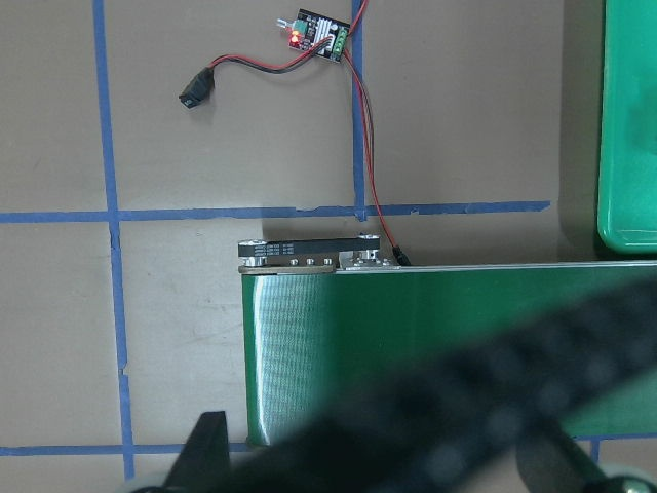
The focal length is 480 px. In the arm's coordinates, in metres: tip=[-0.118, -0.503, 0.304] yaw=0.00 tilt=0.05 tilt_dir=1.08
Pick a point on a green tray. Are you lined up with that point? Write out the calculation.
Green tray: pixel (628, 154)
Where the gripper would land: (341, 297)
Gap right in the picture ≈ 0.284 m
Gap up in the picture ≈ 0.122 m
Picture right, in the arm's axes = (cos(yaw), sin(yaw)) = (cos(0.00), sin(0.00)) = (1.000, 0.000)
Picture up, in the arm's axes = (-sin(yaw), cos(yaw)) = (0.000, 1.000)
Move = gap right × picture right + gap up × picture up = 0.284 × (1.000, 0.000) + 0.122 × (0.000, 1.000) = (0.284, 0.122) m
Target = tip + move = (-0.118, -0.503) + (0.284, 0.122) = (0.166, -0.381) m
Distance to move = √(0.284² + 0.122²) = 0.309 m
Lined up (within 0.02 m)? 0.309 ≥ 0.02, so no
